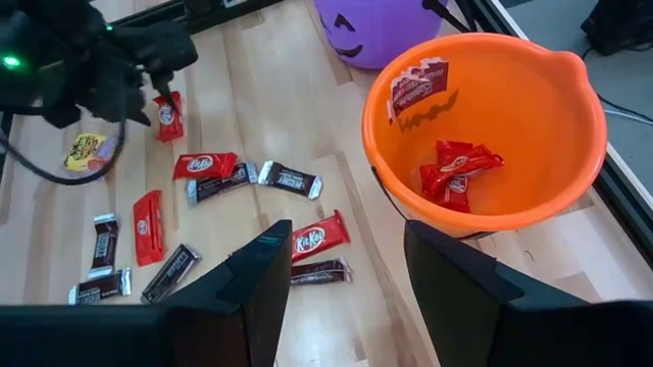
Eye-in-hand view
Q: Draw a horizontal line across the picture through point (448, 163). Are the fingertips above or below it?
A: below
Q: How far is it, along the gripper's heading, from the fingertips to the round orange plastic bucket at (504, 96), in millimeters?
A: 211 mm
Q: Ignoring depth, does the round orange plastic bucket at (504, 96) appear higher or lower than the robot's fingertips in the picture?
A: higher
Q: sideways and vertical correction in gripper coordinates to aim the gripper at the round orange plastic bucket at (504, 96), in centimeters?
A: 15.1 cm right; 2.3 cm up
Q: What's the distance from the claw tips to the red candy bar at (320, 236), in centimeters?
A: 25.3 cm
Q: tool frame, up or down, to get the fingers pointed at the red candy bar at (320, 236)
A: down
